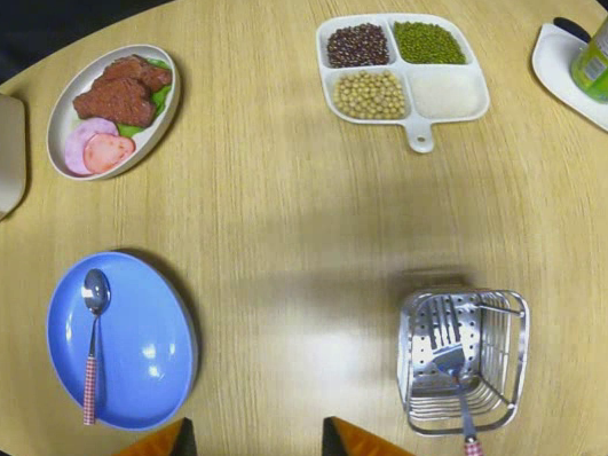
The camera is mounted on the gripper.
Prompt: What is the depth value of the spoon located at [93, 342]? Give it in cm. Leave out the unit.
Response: 33.8

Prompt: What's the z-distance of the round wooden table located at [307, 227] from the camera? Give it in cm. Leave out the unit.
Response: 33.1

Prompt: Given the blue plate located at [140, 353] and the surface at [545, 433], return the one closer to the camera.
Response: surface at [545, 433]

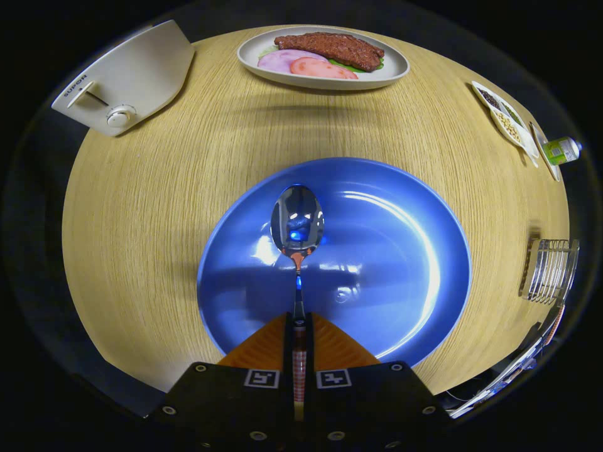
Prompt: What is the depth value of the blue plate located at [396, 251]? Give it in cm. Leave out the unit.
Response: 14.3

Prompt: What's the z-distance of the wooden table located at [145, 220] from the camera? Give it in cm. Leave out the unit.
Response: 15.8

